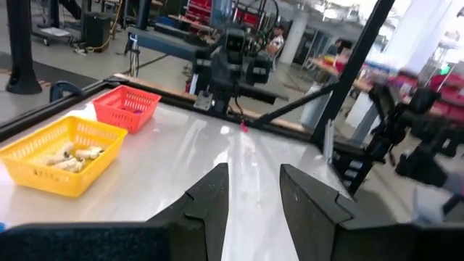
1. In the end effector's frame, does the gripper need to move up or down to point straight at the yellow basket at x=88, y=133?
down
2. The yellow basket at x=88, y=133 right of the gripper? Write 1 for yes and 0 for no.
0
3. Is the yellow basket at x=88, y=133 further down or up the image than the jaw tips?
up
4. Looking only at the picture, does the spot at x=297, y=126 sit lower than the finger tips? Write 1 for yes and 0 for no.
0
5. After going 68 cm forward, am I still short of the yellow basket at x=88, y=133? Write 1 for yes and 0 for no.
0
